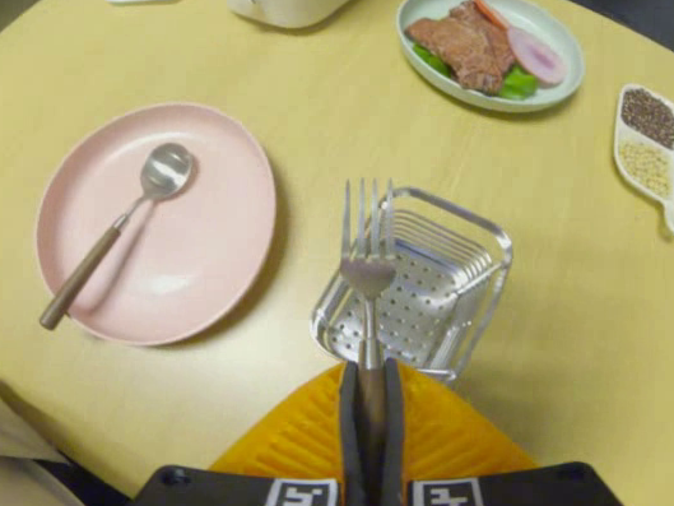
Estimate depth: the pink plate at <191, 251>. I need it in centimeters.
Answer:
31.1 cm
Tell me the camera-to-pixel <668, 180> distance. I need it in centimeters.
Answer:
29.9 cm
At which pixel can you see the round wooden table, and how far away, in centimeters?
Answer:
<637, 326>, 28.1 cm
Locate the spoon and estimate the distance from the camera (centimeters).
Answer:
<121, 228>, 29.8 cm
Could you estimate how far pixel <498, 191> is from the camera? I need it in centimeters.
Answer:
32.4 cm
